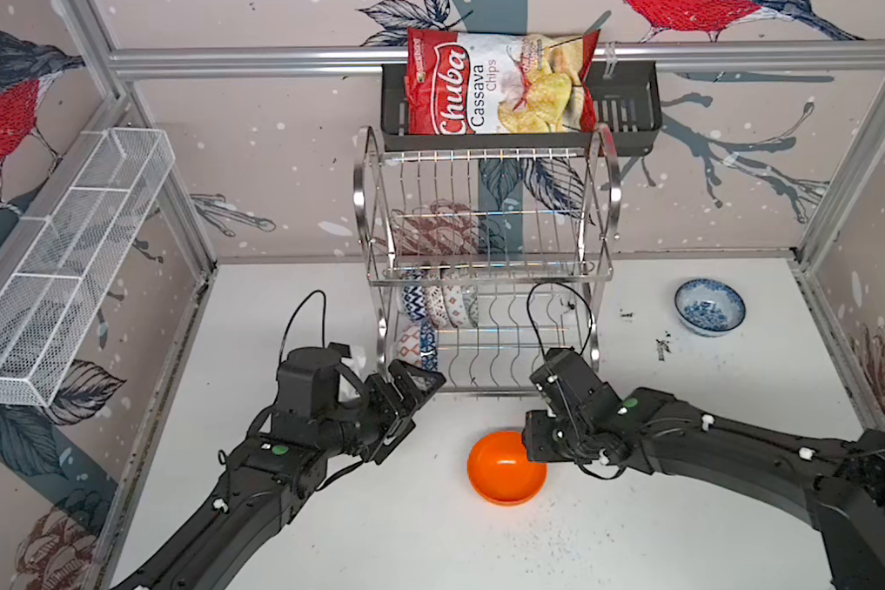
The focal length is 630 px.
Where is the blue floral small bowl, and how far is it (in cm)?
(706, 305), 114.6 cm
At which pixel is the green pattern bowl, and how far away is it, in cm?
(472, 301), 111.3 cm
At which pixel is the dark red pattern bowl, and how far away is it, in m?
(436, 297), 1.005 m
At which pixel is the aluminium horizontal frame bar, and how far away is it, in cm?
(122, 53), 95.9 cm
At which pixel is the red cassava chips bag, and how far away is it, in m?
(493, 83), 0.903 m
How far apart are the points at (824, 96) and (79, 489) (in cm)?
129.5
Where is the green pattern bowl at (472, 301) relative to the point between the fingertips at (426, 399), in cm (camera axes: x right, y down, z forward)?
6.0, -13.4, 27.7
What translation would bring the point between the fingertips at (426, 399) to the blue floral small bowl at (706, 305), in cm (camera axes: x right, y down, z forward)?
48.2, -12.7, 31.0
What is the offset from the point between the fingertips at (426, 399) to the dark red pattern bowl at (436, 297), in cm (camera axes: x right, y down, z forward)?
0.3, -13.9, 16.9
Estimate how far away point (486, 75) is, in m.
0.90
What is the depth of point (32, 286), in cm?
76.8
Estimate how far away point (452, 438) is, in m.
0.98
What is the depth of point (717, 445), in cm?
56.6
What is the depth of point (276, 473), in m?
0.59
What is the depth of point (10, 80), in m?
0.79
